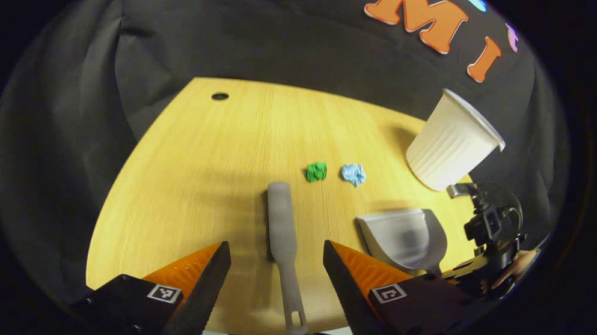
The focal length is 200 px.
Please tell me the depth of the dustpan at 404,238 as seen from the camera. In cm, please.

27.0 cm

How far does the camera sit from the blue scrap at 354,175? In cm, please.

35.0 cm

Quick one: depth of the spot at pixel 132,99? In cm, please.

40.7 cm

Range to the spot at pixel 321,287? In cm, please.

21.0 cm

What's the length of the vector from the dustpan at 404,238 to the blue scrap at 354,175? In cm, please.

16.5 cm

